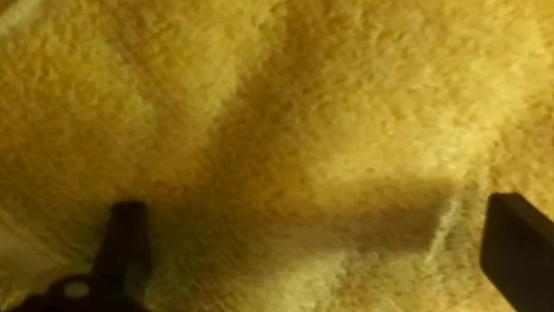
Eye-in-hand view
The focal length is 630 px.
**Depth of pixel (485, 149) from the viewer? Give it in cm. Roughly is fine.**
That's 17 cm.

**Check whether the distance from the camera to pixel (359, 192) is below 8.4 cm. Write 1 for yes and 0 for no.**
0

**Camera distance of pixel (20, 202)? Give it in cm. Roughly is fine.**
I'd estimate 14 cm.

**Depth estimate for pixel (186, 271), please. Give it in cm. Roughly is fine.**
That's 16 cm.

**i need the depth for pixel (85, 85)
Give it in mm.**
That's 137 mm.

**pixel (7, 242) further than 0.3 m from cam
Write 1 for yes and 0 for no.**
0

